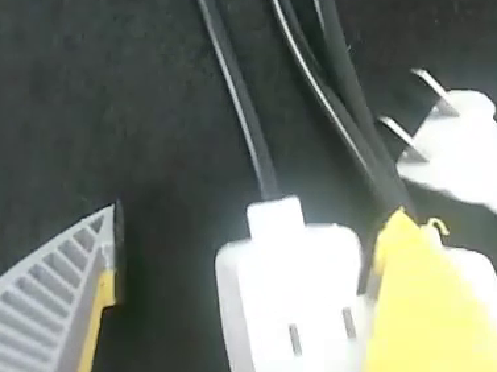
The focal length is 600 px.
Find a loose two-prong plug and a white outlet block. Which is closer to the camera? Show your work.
Loose two-prong plug: pixel (464, 156), depth ~ 12.6 cm
White outlet block: pixel (289, 322), depth ~ 10.3 cm
Compare the depths: 10.3 < 12.6
Closer: white outlet block
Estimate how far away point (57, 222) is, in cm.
12.0
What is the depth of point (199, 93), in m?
0.124
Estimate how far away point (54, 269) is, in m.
0.105
